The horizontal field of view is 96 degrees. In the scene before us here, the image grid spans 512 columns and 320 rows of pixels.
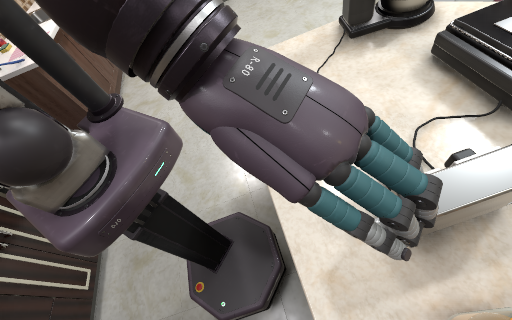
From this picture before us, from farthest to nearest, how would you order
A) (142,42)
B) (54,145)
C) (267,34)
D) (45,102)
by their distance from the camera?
(267,34), (45,102), (54,145), (142,42)

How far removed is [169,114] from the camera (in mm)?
2456

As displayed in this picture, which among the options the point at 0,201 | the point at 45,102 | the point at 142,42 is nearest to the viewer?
the point at 142,42

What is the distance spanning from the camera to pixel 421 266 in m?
0.45

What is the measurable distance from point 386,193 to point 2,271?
1.66 m

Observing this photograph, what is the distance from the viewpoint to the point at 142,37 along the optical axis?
0.317 ft

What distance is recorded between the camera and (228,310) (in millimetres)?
1118

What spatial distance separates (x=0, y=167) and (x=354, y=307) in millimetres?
601

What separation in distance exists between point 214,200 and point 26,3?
3.21 m

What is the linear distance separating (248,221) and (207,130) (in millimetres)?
1262

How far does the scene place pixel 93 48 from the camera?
0.10 meters

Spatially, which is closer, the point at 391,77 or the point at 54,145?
the point at 54,145

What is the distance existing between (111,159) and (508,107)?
0.90m

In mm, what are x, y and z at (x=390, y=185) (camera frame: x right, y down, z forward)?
(78, 15, 135)

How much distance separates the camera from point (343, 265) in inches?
19.11

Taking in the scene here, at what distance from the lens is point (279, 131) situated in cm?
11.7

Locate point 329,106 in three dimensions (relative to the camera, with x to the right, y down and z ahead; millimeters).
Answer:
(39, -28, 123)

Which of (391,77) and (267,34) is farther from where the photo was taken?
(267,34)

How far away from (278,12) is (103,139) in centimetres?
323.9

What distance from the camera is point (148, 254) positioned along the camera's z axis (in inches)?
65.19

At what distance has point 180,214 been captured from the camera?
0.85m

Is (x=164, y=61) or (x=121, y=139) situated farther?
(x=121, y=139)

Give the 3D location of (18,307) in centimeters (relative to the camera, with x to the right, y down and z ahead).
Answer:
(-112.2, 69.7, 110.0)
